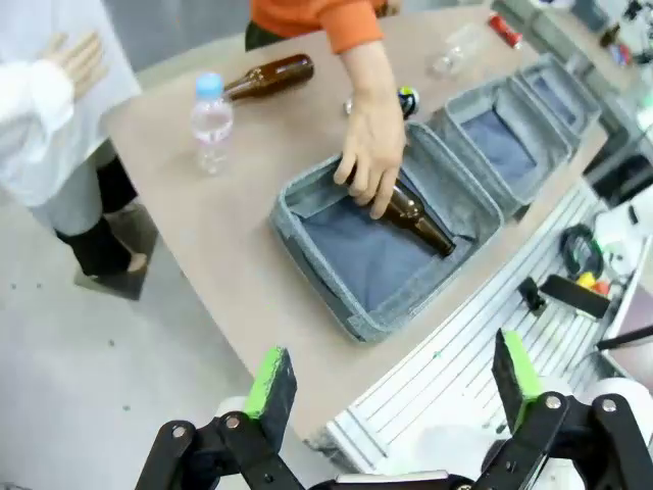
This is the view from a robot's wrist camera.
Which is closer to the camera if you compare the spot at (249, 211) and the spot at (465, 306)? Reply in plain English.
Of the spot at (249, 211) and the spot at (465, 306), the shallower in depth is the spot at (249, 211).
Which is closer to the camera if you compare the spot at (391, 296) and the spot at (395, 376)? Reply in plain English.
Of the spot at (391, 296) and the spot at (395, 376), the shallower in depth is the spot at (391, 296).
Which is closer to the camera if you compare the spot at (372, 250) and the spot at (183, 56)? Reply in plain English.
Of the spot at (372, 250) and the spot at (183, 56), the shallower in depth is the spot at (372, 250).
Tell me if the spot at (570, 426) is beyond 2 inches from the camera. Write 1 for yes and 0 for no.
1
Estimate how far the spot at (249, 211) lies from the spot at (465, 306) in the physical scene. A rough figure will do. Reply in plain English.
A straight line from the spot at (465, 306) to the spot at (249, 211) would be 18 inches long.
